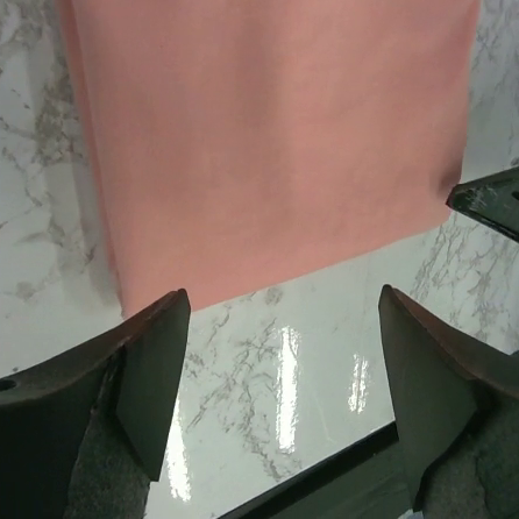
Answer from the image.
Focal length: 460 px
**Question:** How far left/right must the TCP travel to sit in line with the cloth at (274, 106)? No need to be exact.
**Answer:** 4 mm left

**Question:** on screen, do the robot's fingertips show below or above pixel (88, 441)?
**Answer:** above

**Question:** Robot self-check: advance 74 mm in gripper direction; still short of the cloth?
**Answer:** yes

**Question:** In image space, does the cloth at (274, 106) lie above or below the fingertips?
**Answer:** above

